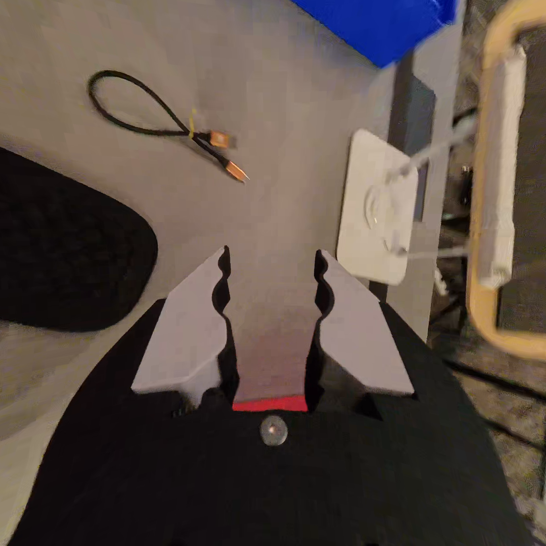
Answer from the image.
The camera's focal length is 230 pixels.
camera to the white base plate located at (378,212) distance pls
(Unit: metres)
Answer: 0.377 m
ok so the grey table located at (266,88) and the spot at (533,88), which one is further away from the camera in this shot
Answer: The grey table located at (266,88)
Does the camera see the spot at (387,390) at a greater distance than the spot at (398,239)? Reply YES or NO.
Answer: NO
Is the blue bin located at (378,23) nearer to the camera than the spot at (506,438), or the other way round?
Answer: The blue bin located at (378,23)
depth of the spot at (132,177)
(Unit: metres)
Answer: 0.233 m
